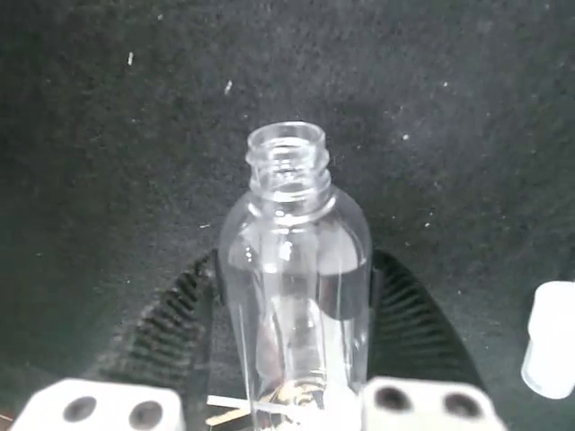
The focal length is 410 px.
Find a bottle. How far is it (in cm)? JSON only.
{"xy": [294, 251], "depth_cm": 11.2}
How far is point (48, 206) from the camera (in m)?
0.140
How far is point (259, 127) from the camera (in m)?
0.124
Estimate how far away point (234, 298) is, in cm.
11.8
